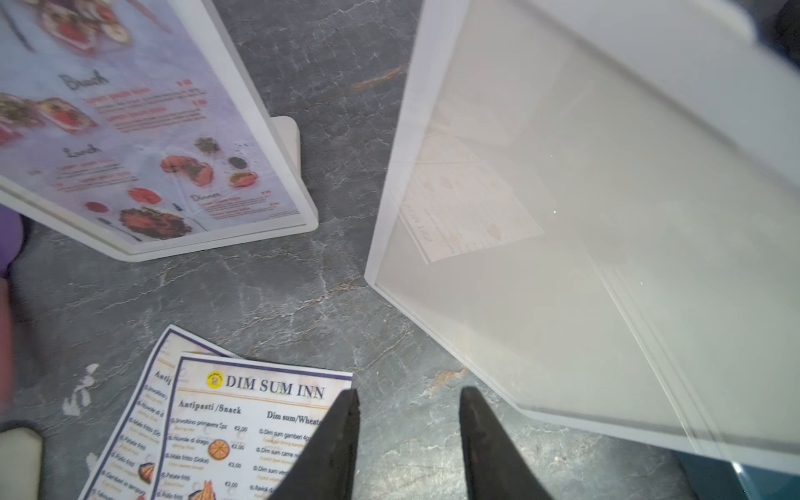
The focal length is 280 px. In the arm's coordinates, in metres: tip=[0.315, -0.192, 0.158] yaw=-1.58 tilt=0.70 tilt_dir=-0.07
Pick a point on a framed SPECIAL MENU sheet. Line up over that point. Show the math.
Framed SPECIAL MENU sheet: at (130, 129)
Going straight down, the gripper lands at: (394, 352)
Error right in the picture ≈ -0.139 m
Error up in the picture ≈ 0.115 m
Picture right, in the arm's axes = (cos(yaw), sin(yaw)) = (cos(-1.58), sin(-1.58)) = (-0.009, -1.000)
Picture up, in the arm's axes = (-sin(yaw), cos(yaw)) = (1.000, -0.009)
Move = error right * picture right + error up * picture up = -0.139 * (-0.009, -1.000) + 0.115 * (1.000, -0.009) = (0.116, 0.138) m
Goal = tip + move = (0.315, -0.192) + (0.116, 0.138) = (0.431, -0.054) m
Distance to move = sqrt(0.116^2 + 0.138^2) = 0.180 m
Lined up before moving (within 0.02 m)? 0.180 >= 0.02, so no
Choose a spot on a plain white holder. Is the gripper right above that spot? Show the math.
Plain white holder: at (562, 216)
Going straight down, the gripper lands at: (394, 352)
Error right in the picture ≈ 0.044 m
Error up in the picture ≈ 0.052 m
Picture right, in the arm's axes = (cos(yaw), sin(yaw)) = (cos(-1.58), sin(-1.58)) = (-0.009, -1.000)
Picture up, in the arm's axes = (-sin(yaw), cos(yaw)) = (1.000, -0.009)
Move = error right * picture right + error up * picture up = 0.044 * (-0.009, -1.000) + 0.052 * (1.000, -0.009) = (0.052, -0.044) m
Goal = tip + move = (0.315, -0.192) + (0.052, -0.044) = (0.367, -0.236) m
Distance to move = sqrt(0.052^2 + (-0.044)^2) = 0.068 m
Lined up (within 0.02 m)? 0.068 >= 0.02, so no
